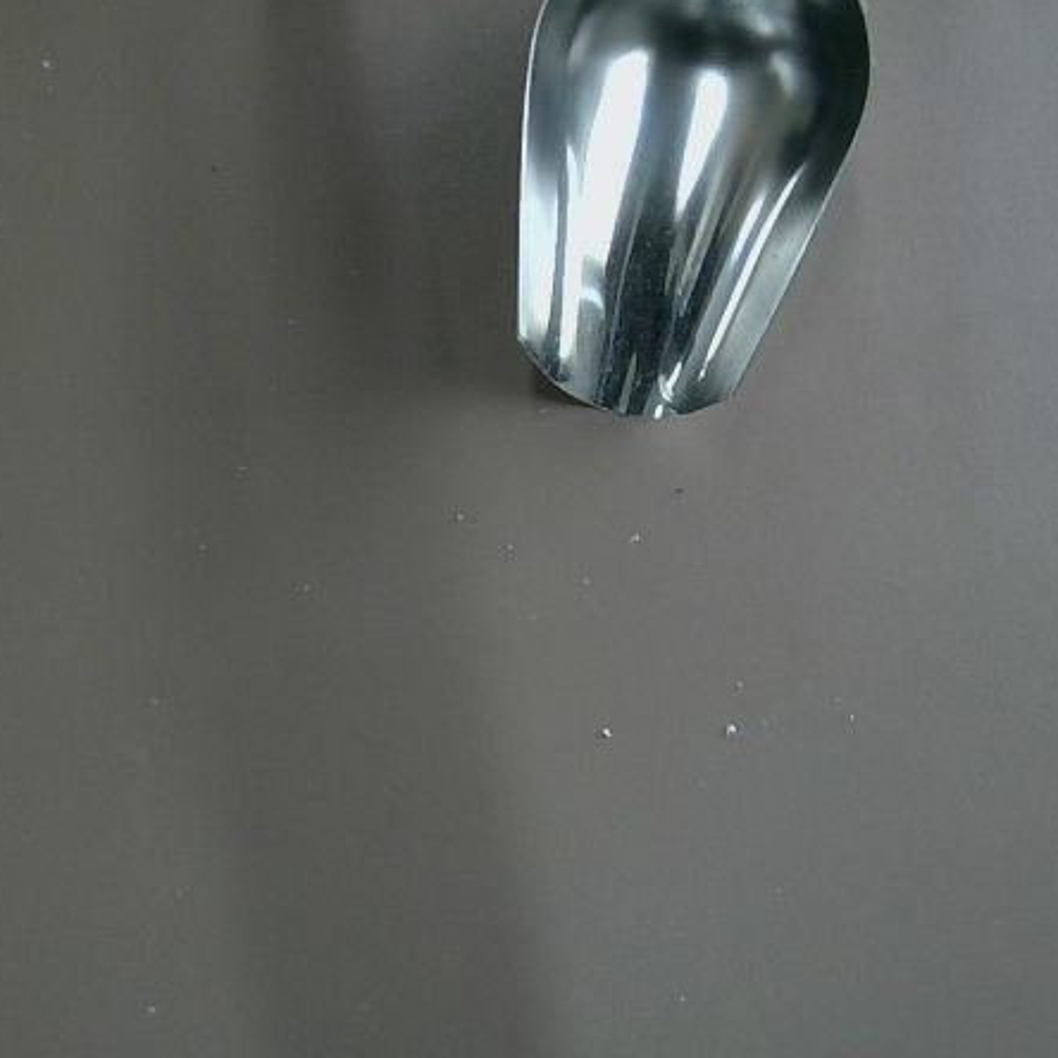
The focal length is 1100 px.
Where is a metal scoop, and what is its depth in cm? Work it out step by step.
Pixel: (699, 75)
Edges: (522, 158), (836, 169)
Size in the image = sqrt((836 - 522)^2 + (169 - 158)^2) = 314 px
Actual size: about 9.2 cm
Depth = focal length * actual size / size in the image = 1100 * 9.2 / 314 = 32.2 cm
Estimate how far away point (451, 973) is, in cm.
35.0
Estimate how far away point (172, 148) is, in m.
0.356
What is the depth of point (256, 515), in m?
0.354
